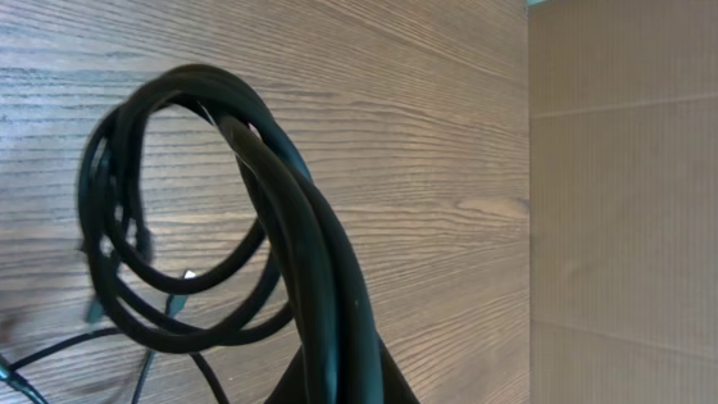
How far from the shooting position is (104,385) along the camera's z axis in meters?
0.286

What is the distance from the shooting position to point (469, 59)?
0.627m

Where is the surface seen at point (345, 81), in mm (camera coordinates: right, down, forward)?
(-15, -130, 445)

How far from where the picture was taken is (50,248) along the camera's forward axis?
0.860ft

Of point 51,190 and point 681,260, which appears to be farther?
point 681,260

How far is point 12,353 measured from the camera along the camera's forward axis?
24.9cm

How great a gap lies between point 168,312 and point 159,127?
14.0 cm

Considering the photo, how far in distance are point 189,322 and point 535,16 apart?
2.548 ft

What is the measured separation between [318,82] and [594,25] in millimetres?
552

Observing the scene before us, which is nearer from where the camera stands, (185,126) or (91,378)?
(91,378)

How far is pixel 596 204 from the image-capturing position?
70.8 cm

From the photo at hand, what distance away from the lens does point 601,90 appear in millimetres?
696

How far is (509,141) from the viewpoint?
2.383 feet

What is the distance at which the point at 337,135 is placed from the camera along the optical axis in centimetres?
43.7

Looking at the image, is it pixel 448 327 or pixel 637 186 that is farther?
pixel 637 186

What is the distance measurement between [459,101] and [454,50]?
0.241ft

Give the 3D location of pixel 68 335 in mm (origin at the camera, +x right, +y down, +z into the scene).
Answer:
(-191, 88, 270)

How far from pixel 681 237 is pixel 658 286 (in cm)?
8.3

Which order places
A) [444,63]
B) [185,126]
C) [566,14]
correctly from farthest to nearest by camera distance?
[566,14], [444,63], [185,126]

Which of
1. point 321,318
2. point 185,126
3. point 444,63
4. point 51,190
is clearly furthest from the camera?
point 444,63

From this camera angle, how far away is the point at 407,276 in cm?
52.5

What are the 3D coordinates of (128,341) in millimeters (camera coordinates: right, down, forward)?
(-165, 100, 296)

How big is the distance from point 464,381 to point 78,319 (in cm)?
52.7
